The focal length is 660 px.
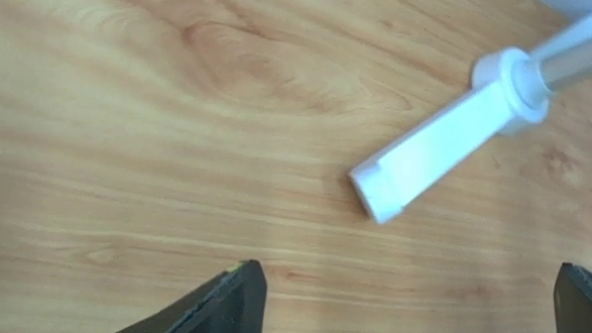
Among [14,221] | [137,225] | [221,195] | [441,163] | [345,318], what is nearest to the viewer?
[14,221]

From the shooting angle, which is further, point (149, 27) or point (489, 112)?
point (489, 112)

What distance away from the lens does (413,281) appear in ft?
1.191

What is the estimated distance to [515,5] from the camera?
520mm

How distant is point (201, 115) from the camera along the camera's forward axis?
12.23 inches

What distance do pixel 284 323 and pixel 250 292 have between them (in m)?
0.175

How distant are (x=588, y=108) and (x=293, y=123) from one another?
1.105 ft

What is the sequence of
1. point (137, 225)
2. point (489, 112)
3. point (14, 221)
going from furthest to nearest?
1. point (489, 112)
2. point (137, 225)
3. point (14, 221)

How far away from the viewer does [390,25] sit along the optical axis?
0.413 metres

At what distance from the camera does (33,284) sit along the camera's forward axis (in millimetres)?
249

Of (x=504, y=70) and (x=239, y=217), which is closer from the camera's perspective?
(x=239, y=217)

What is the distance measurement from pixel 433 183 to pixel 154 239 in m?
0.185

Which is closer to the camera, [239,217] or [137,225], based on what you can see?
[137,225]

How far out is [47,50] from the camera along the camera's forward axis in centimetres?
27.7

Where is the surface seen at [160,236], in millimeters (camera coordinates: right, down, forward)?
(-54, 29, 282)

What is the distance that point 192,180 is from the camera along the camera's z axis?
11.74 inches

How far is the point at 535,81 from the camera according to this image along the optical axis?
0.425 meters

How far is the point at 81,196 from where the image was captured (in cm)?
26.8

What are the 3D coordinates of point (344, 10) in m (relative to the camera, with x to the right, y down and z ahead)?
(0.030, -0.091, 0.390)

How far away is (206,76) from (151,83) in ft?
0.091

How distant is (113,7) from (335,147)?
0.126 meters

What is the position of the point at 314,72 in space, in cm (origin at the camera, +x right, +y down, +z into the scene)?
(1.1, -5.1, 36.1)

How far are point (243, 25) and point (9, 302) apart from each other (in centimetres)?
16.9
